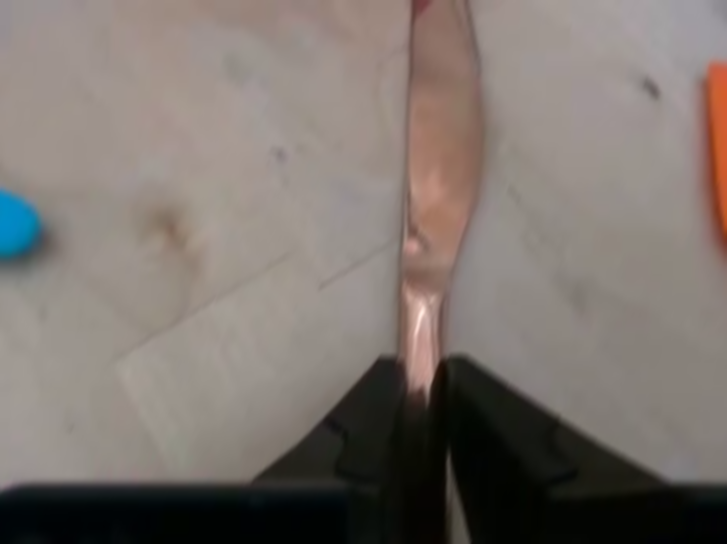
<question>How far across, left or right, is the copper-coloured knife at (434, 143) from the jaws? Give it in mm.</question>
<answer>5mm right</answer>
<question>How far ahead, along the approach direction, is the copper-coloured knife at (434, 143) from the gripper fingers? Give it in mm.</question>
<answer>34mm</answer>
